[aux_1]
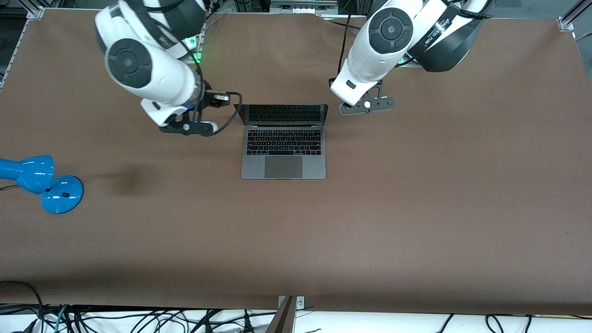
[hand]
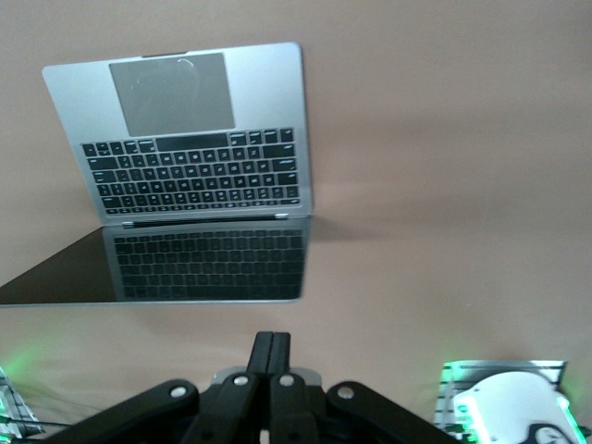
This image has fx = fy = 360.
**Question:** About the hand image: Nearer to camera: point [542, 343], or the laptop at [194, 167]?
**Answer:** laptop at [194, 167]

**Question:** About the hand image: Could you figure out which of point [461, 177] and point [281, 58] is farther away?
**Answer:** point [461, 177]

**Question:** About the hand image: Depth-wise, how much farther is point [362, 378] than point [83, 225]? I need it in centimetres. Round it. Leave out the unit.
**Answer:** 11

